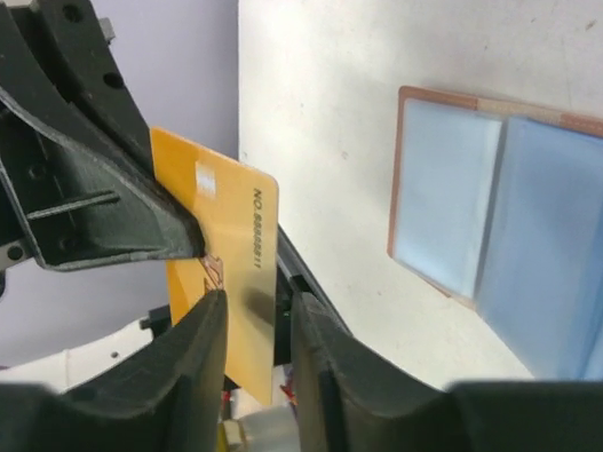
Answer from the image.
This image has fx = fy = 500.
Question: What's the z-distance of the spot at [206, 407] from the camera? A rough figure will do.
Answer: Looks like 10 centimeters.

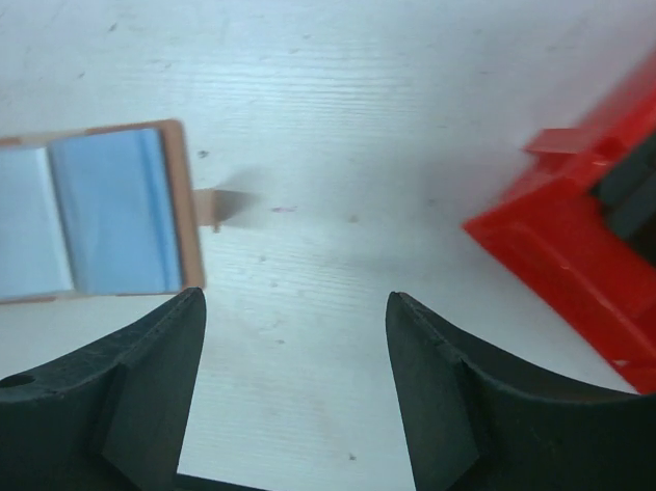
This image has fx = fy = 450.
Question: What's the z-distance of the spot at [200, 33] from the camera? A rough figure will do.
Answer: Looks like 24 centimeters.

